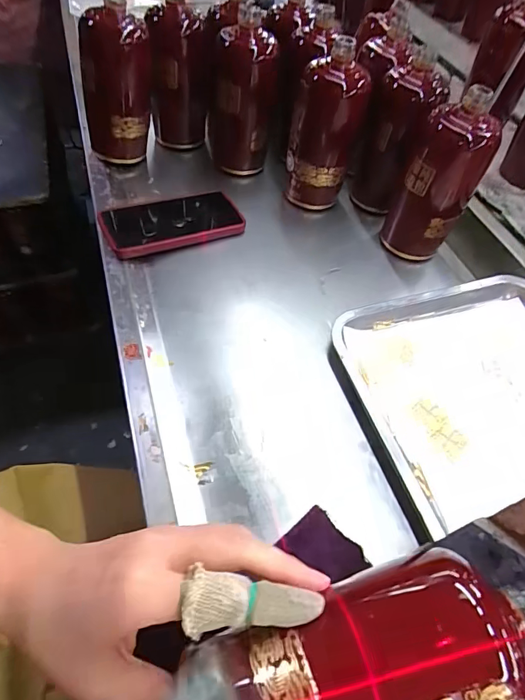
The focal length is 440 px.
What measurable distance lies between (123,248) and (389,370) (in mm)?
318

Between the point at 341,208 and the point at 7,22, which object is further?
the point at 7,22

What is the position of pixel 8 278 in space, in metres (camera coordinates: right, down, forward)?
(-0.583, -0.165, 1.008)

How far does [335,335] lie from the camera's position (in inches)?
17.88

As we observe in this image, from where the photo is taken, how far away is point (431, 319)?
48.4 centimetres

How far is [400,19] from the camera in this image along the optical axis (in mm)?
569

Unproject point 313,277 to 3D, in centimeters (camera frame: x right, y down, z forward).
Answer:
(6.0, -8.6, 52.2)

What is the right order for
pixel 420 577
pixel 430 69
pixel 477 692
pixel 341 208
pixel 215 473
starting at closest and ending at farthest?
1. pixel 477 692
2. pixel 420 577
3. pixel 215 473
4. pixel 430 69
5. pixel 341 208

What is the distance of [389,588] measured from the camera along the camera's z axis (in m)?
0.229

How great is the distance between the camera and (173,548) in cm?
22.8

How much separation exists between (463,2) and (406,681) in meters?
1.337

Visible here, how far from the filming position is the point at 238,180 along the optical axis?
0.642 meters

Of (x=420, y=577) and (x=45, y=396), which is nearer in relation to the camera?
(x=420, y=577)

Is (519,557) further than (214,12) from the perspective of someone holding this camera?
No

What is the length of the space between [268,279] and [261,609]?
368 mm

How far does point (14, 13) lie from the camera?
1154 mm

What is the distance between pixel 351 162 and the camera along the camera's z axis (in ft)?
2.049

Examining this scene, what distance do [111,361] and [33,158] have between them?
497mm

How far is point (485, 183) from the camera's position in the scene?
66.0 centimetres

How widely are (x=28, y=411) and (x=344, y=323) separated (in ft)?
3.300

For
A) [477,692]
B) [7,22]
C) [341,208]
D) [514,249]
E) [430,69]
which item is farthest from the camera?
[7,22]

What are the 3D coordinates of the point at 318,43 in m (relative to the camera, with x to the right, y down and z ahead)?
(0.074, -0.404, 0.579)

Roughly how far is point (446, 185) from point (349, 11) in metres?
0.776
